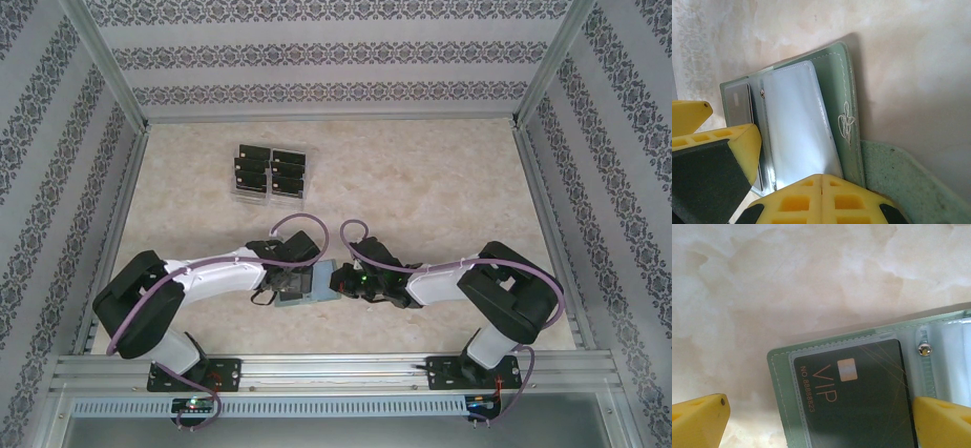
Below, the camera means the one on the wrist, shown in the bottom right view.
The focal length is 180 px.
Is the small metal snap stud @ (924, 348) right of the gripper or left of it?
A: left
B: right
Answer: B
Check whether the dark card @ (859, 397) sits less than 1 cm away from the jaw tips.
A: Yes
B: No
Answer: B
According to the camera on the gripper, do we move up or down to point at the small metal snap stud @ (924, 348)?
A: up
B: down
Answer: A
